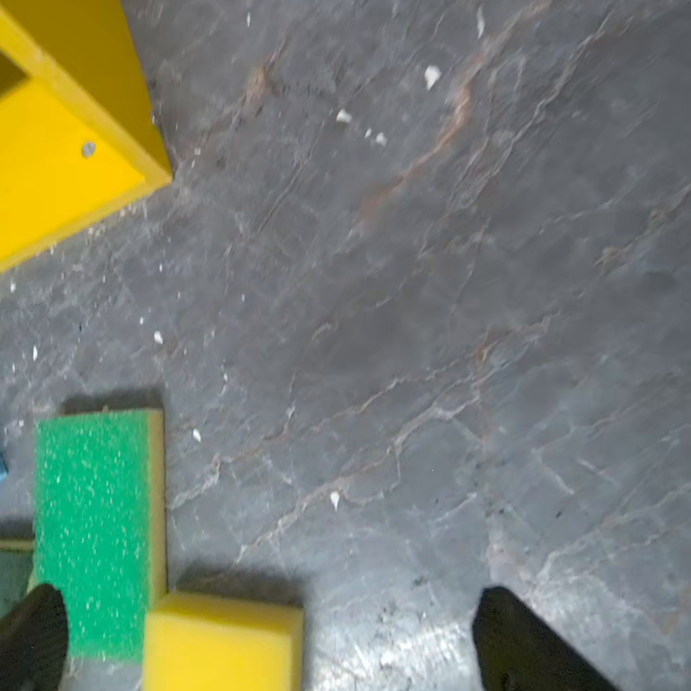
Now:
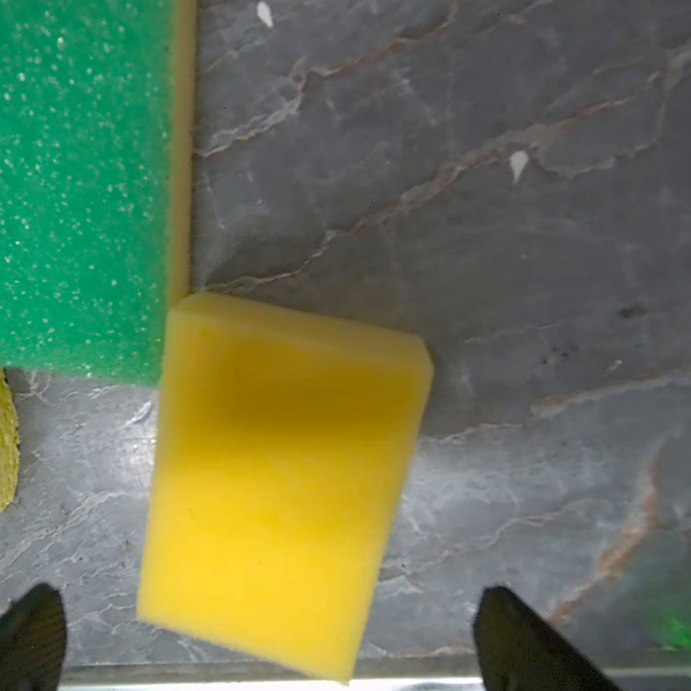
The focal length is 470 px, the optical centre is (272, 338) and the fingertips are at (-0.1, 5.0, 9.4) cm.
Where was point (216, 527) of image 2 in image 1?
out of view
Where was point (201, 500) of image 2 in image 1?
out of view
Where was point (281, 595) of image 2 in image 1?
out of view
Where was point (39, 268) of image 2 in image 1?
[78, 590]
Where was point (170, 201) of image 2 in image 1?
[149, 543]
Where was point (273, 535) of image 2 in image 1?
out of view
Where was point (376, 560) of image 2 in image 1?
out of view
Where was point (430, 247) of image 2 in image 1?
[299, 551]
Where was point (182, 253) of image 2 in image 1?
[159, 570]
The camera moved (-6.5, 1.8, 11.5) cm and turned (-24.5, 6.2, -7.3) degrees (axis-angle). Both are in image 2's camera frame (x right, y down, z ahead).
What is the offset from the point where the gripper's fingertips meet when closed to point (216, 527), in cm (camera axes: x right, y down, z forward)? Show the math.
Same point in image 1: out of view, so can't triangulate
Depth by eye: about 14.1 cm
Right of the camera: about -1.7 cm
Down from the camera: about 5.3 cm
From the fingertips = (right, down, depth) - fingertips = (-1.7, 5.3, 14.1) - (-0.1, 5.0, 9.4) = (-1.6, 0.3, 4.7) cm
Would closing now pinch that exact spot? no
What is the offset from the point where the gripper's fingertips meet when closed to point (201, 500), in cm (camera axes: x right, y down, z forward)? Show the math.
Same point in image 1: out of view, so can't triangulate
Depth by eye: about 13.9 cm
Right of the camera: about -2.1 cm
Down from the camera: about 4.5 cm
From the fingertips = (right, down, depth) - fingertips = (-2.1, 4.5, 13.9) - (-0.1, 5.0, 9.4) = (-2.0, -0.5, 4.5) cm
Would closing now pinch that exact spot? no
